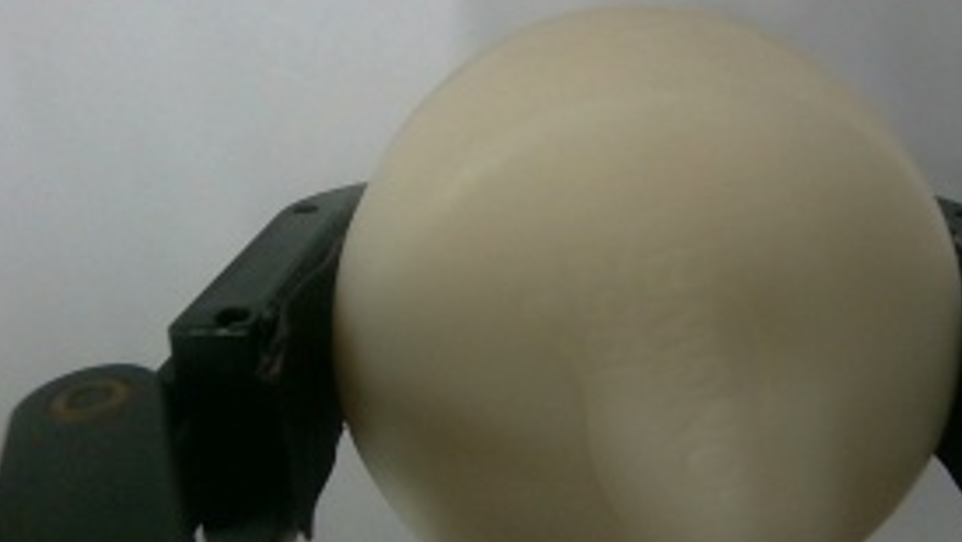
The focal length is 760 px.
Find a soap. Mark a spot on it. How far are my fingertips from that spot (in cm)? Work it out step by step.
Where the fingertips would meet: at (608, 246), depth ≈ 11.2 cm
Soap: at (648, 305), depth ≈ 6.7 cm
Ahead = object depth − fingertip depth = 6.7 − 11.2 = -4.5 cm
Right of the fingertips ≈ 0.0 cm
Down from the fingertips ≈ 0.3 cm
Total distance = √(ahead² + right² + down²) = √((-4.5)² + 0.0² + 0.3²) = 4.5 cm
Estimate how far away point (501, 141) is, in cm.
6.6
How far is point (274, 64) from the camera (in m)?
0.138
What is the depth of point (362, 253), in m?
0.071
